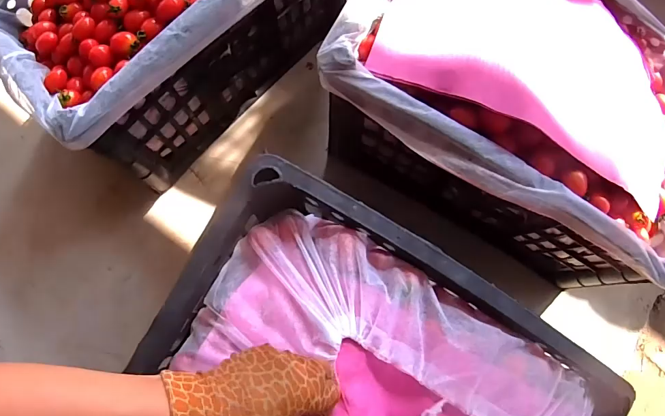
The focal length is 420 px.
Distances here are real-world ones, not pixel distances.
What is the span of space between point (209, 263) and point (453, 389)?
0.794ft

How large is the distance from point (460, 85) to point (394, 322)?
0.225 meters

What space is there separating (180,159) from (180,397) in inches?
18.63

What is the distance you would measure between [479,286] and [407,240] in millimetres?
79

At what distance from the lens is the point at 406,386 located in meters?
0.334

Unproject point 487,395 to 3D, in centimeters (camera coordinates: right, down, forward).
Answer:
(14.2, 15.7, 32.1)

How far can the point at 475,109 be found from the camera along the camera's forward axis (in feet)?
1.266

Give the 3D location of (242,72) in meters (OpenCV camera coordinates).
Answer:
(-0.133, -0.210, 0.612)

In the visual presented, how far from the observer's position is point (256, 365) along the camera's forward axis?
280 millimetres

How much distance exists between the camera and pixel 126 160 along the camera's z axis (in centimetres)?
50.0

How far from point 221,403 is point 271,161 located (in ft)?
0.689

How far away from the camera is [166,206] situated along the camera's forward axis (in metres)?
0.642

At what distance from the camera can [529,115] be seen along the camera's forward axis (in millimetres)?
362

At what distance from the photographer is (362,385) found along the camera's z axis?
331 millimetres

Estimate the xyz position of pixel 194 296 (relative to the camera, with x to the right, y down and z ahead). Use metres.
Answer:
(-0.125, 0.081, 0.362)

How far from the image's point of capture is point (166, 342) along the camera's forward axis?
1.184 feet

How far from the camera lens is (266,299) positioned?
36.5 cm
